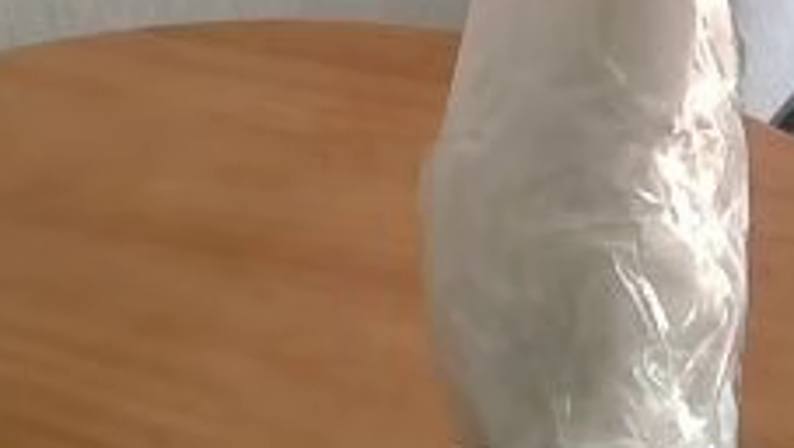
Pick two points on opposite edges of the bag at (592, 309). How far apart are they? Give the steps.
True span: about 3.9 cm
Endpoints: (431, 309), (743, 309)
Span in the image = 743 - 431 = 312 px
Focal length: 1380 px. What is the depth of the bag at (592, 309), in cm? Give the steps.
Depth = focal length * true span / span in the image = 1380 * 3.9 / 312 = 17.2 cm
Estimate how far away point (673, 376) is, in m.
0.161
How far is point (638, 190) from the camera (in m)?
0.169
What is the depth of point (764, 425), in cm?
39.9
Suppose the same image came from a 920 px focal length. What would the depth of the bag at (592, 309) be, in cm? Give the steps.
Depth = focal length * true span / span in the image = 920 * 3.9 / 312 = 11.5 cm
